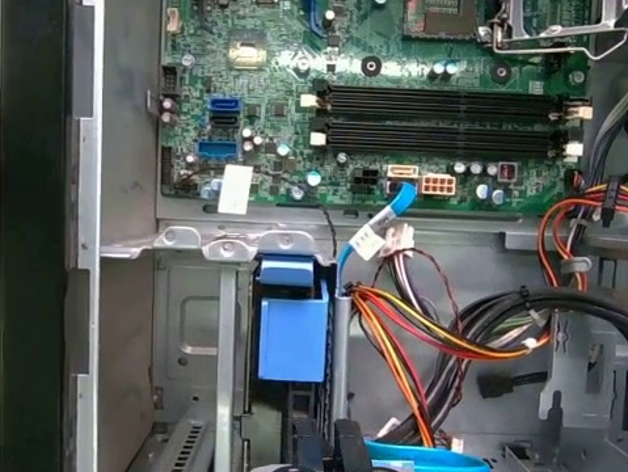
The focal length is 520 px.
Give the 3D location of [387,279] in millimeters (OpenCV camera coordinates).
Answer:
(44, 26, 312)

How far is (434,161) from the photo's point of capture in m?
0.30

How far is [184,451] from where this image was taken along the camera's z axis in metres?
0.27

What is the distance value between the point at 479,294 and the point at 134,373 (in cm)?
20.5

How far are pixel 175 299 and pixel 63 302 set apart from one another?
17.1 centimetres

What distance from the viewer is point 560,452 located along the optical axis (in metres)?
0.32

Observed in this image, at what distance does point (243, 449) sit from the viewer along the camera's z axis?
0.17m

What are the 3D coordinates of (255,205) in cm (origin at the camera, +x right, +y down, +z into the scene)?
(-3.5, -1.8, 30.1)

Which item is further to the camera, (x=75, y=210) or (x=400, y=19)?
(x=400, y=19)

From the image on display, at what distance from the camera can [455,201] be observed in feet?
1.00

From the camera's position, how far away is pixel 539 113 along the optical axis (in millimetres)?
298

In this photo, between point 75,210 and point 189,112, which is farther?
point 189,112

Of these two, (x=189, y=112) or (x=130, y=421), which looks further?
(x=189, y=112)

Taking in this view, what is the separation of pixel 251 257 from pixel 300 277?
0.056 feet

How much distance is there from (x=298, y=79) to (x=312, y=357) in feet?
0.61

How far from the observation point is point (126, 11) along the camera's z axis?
24.2 cm

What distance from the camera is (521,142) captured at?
0.30 m

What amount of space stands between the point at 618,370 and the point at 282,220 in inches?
8.72

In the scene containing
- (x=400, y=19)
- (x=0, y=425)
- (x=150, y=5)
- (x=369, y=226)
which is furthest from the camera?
(x=400, y=19)

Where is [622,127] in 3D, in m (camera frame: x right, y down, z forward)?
(0.184, -0.065, 0.317)

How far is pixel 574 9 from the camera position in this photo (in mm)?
300

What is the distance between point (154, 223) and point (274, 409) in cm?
17.1

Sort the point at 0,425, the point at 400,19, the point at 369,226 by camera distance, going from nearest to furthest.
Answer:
1. the point at 0,425
2. the point at 369,226
3. the point at 400,19
